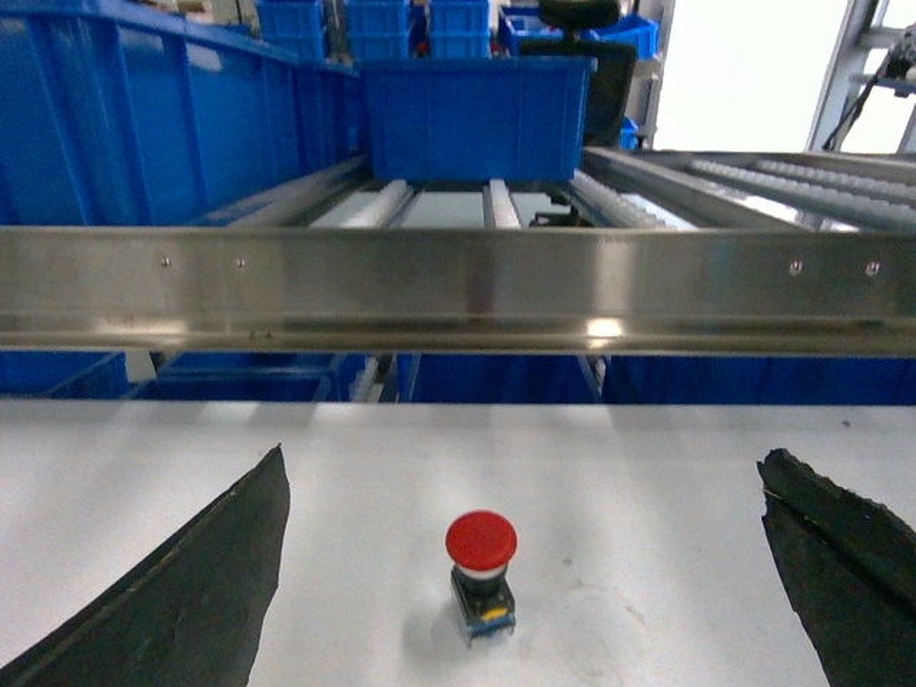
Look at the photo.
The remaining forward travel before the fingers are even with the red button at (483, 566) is 5 in.
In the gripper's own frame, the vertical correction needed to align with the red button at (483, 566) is 7 in down.
